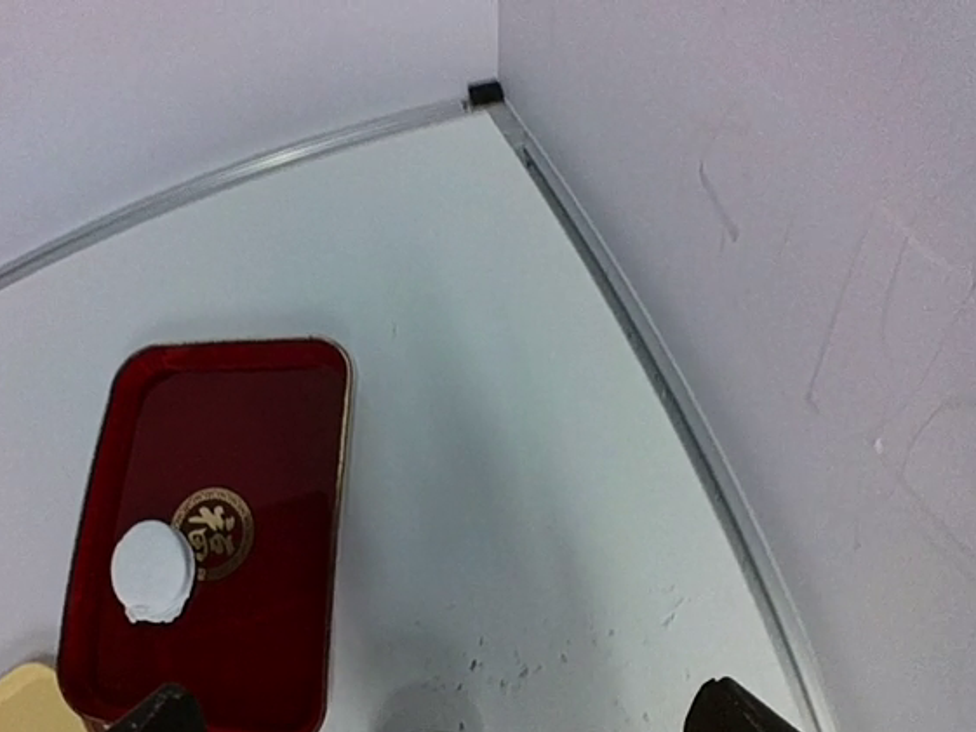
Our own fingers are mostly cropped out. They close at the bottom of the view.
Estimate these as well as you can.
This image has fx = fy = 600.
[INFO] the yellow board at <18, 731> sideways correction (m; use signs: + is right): -0.28
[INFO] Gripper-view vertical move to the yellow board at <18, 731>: down
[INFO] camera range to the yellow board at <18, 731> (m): 0.27
